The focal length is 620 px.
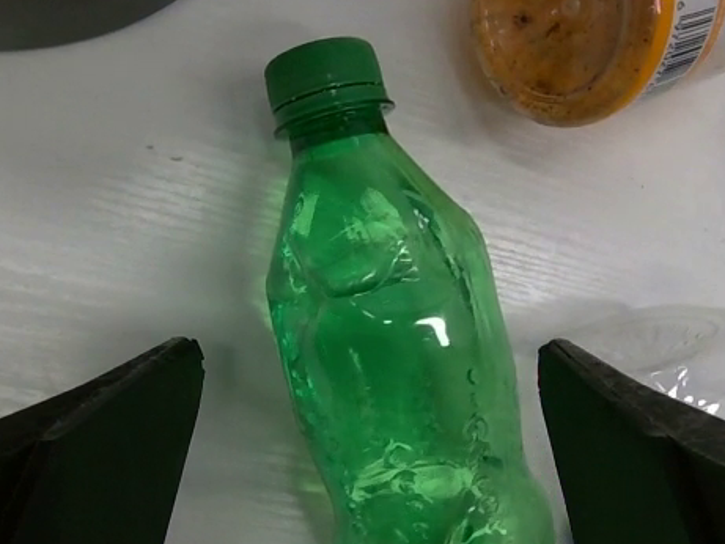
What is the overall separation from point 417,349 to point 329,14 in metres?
0.107

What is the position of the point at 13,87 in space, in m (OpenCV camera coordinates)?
(-0.090, -0.048, 0.164)

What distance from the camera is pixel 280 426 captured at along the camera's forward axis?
0.601ft

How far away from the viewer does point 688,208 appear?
8.84 inches

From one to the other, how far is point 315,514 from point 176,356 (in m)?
0.079

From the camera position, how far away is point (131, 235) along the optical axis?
6.76 inches

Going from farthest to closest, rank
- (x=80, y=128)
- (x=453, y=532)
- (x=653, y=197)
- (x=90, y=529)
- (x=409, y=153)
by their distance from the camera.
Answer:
(x=653, y=197), (x=409, y=153), (x=80, y=128), (x=453, y=532), (x=90, y=529)

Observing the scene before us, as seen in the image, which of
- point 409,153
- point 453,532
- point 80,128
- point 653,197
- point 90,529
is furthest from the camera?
point 653,197

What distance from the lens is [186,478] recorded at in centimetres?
17.6

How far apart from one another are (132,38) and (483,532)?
0.159m

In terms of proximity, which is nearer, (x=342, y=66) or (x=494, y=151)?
(x=342, y=66)

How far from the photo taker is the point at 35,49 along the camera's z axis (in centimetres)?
16.5

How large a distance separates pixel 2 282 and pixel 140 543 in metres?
0.085

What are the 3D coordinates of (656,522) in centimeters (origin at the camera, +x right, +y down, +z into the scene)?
(4.2, 3.6, 8.4)

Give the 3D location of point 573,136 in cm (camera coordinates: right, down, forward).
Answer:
(7.3, -4.7, 21.0)

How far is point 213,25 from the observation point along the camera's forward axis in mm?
177

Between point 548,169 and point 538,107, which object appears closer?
point 538,107

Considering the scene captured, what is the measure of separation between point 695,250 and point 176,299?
0.186 meters

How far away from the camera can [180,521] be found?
0.176 metres

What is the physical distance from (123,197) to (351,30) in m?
0.083

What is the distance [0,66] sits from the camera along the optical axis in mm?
163

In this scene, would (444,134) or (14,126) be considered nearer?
(14,126)

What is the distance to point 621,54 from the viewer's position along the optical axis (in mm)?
145
